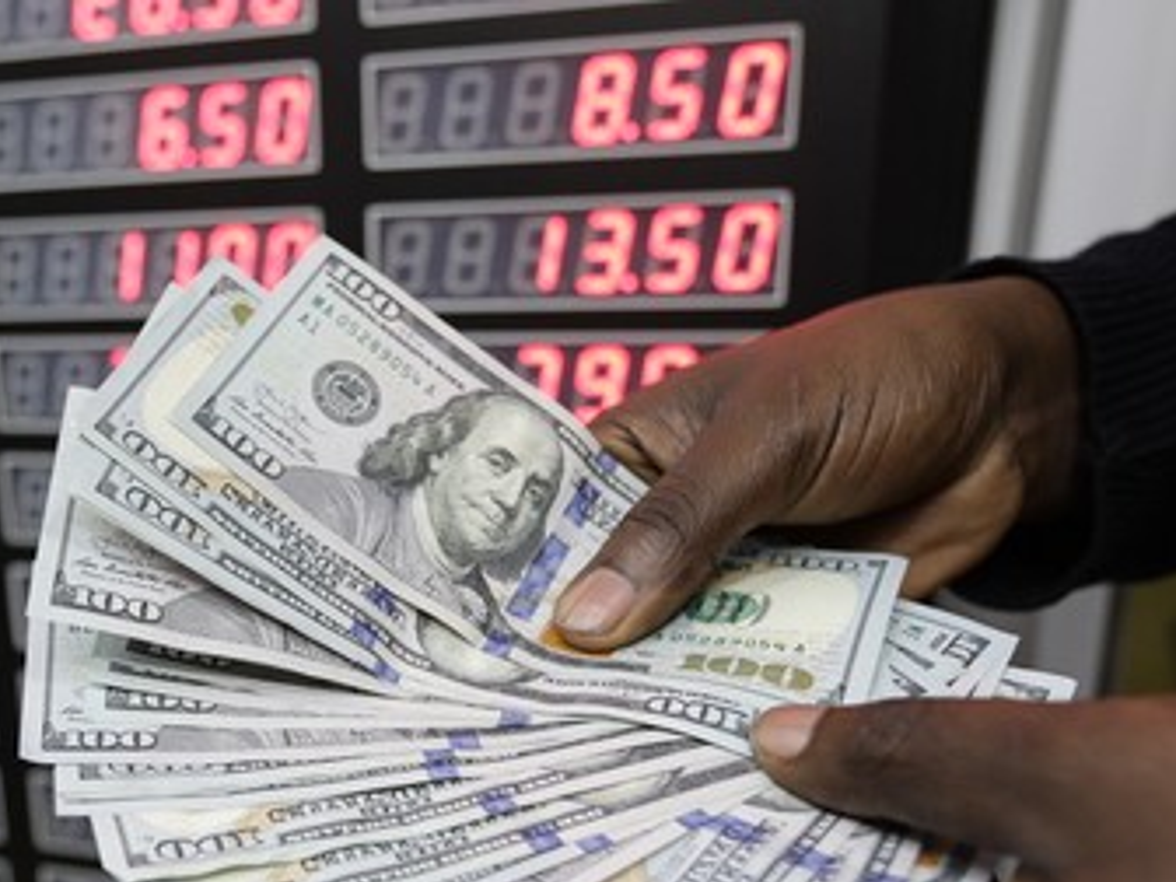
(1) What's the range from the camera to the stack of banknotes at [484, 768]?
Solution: It's 34.4 centimetres away.
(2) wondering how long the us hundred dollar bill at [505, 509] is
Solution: Best guess, 15.0 centimetres.
